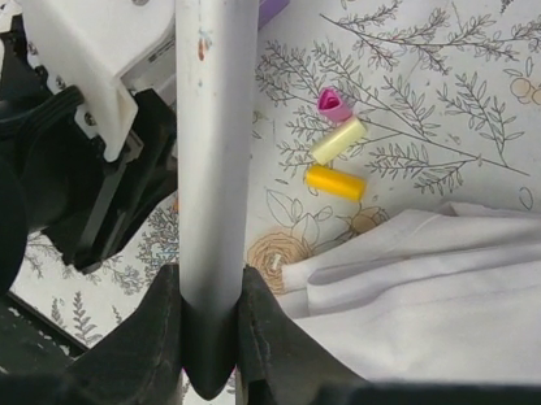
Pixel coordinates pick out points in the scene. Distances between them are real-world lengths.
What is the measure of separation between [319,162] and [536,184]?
0.106 m

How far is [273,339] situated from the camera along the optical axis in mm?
94

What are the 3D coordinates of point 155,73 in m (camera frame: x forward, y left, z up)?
(0.195, 0.041, 0.045)

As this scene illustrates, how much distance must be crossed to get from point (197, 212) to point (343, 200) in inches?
8.53

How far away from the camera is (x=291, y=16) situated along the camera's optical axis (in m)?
0.328

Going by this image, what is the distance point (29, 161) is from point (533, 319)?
0.728ft

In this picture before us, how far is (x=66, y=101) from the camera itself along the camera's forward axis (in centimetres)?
20.4

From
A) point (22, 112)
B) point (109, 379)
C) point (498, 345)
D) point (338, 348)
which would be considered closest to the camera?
point (109, 379)

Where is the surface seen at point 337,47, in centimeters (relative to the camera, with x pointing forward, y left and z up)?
(31.9, -3.6, 8.6)

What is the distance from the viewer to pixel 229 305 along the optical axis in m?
0.114

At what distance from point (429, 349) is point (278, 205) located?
0.109 m

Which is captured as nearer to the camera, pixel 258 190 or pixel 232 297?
pixel 232 297

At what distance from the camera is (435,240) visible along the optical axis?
10.99 inches

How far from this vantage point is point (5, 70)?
0.764 feet

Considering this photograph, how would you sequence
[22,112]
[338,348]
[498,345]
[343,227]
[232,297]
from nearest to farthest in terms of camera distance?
[232,297], [22,112], [498,345], [338,348], [343,227]

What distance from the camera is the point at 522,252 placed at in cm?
26.2

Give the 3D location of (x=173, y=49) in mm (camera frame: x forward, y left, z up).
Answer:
(190, 33, 52)

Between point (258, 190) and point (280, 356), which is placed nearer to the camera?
point (280, 356)

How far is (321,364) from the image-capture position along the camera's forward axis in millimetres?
84

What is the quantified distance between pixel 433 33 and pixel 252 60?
23.9 cm

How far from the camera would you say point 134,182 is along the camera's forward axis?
23.8 cm

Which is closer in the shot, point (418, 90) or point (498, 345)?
point (498, 345)
